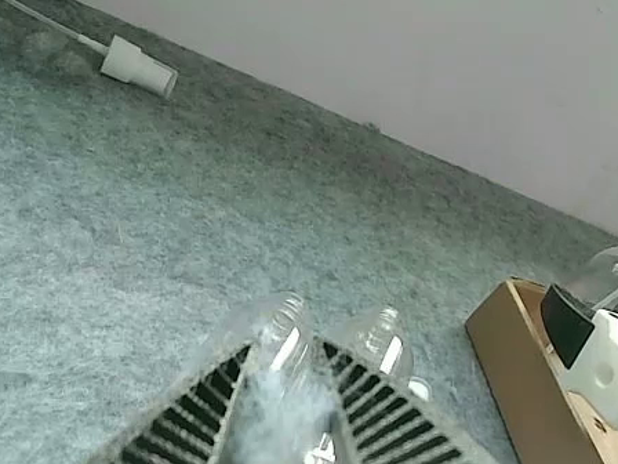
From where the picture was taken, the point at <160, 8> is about 42 centimetres away.
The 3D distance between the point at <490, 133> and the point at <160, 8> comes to 27 centimetres.
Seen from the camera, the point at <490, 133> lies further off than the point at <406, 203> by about 7 centimetres.
